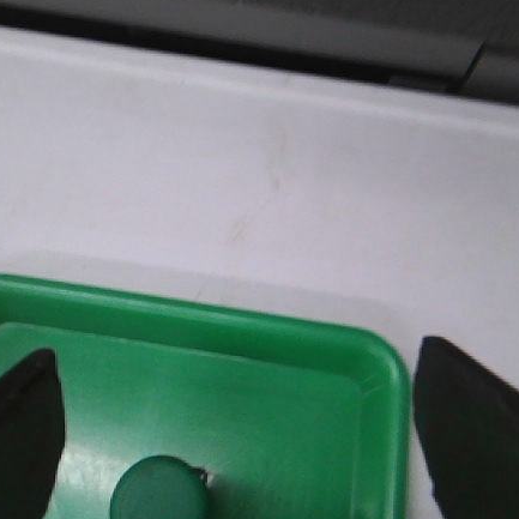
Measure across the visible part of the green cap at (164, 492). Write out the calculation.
True span ≈ 3.6 cm
Edge pixels: (114, 492), (206, 492)
Apparent span = 206 − 114 = 92 px
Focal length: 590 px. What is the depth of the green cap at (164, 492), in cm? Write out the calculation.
Depth = focal length × true span ÷ apparent span = 590 × 3.6 ÷ 92 = 23.1 cm
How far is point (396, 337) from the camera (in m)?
0.334
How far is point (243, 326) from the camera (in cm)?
30.9
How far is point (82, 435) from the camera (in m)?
0.310
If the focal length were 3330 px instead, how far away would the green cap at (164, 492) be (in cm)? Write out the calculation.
Depth = focal length × true span ÷ apparent span = 3330 × 3.6 ÷ 92 = 130.3 cm
